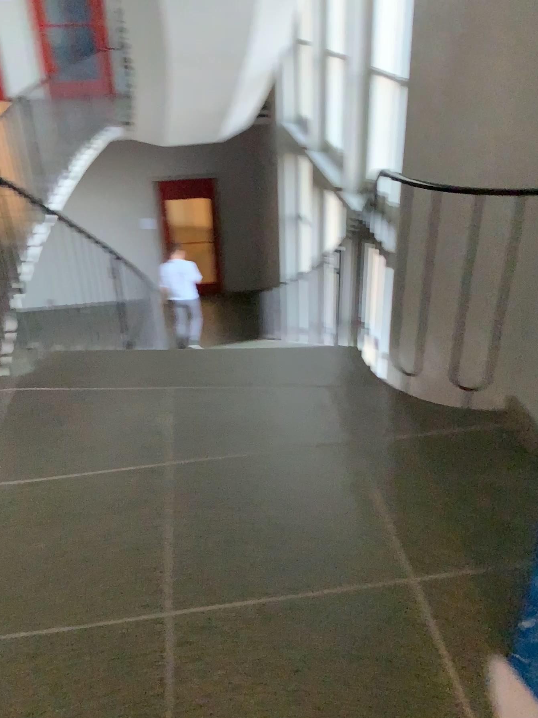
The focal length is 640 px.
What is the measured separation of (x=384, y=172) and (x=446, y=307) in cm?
162

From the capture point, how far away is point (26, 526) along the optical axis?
7.09 ft

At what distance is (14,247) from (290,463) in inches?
112

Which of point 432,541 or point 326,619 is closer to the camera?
point 326,619

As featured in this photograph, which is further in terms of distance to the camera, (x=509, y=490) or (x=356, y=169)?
(x=356, y=169)

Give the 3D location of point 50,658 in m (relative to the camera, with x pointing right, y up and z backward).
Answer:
(-0.59, -0.81, -1.73)

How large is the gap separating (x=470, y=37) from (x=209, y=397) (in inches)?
75.2

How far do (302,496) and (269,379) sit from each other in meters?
0.79

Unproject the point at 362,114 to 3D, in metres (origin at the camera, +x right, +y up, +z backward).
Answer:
(0.71, 1.83, -4.77)

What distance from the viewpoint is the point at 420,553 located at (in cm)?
200

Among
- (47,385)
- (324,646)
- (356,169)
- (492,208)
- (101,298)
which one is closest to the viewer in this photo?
(324,646)

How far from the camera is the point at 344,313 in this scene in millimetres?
4717

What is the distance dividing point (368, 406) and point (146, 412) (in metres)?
0.95

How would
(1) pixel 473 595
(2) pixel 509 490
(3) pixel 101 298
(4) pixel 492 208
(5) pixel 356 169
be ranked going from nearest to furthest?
(1) pixel 473 595 < (2) pixel 509 490 < (4) pixel 492 208 < (3) pixel 101 298 < (5) pixel 356 169

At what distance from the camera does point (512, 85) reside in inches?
96.6

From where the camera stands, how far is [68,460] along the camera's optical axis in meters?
2.46

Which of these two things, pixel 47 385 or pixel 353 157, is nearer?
pixel 47 385

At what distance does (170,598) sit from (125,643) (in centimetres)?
18

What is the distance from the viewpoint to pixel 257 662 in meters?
1.70

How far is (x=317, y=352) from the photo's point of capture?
3.12 m

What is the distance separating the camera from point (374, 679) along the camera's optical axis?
1646 millimetres

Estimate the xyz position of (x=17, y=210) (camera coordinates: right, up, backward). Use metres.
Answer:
(-1.74, 1.02, -4.41)

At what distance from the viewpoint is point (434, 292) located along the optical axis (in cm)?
329
